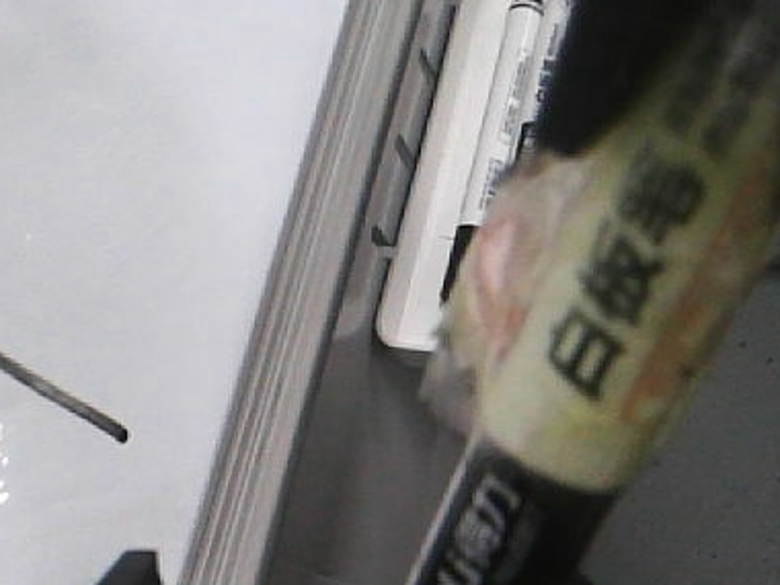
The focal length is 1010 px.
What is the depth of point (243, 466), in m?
0.24
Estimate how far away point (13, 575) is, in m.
0.21
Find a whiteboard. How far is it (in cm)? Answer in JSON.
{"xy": [58, 150], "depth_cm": 22.7}
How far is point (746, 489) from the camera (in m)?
1.00
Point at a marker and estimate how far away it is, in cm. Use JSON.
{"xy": [588, 325], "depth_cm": 8.4}
